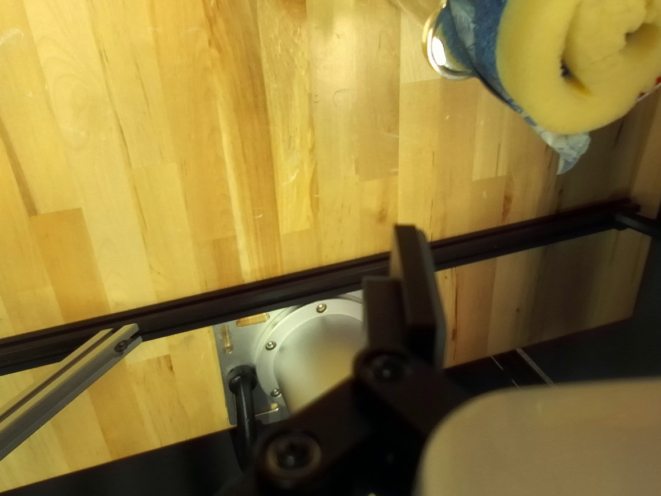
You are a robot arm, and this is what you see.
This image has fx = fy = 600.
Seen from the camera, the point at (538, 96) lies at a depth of 26.1 centimeters.
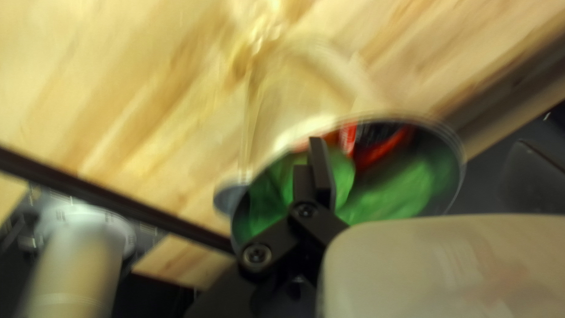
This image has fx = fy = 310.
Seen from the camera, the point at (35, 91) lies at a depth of 30.6 centimeters.
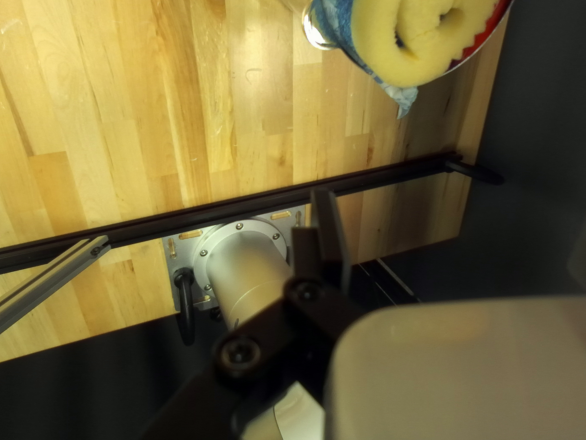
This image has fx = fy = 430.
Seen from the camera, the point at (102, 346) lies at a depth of 79.3 centimeters.
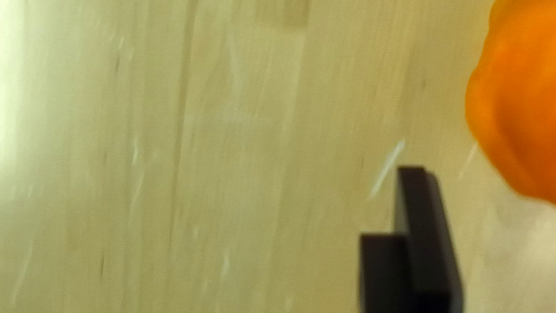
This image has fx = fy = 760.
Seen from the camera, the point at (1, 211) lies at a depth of 26.3 centimeters.
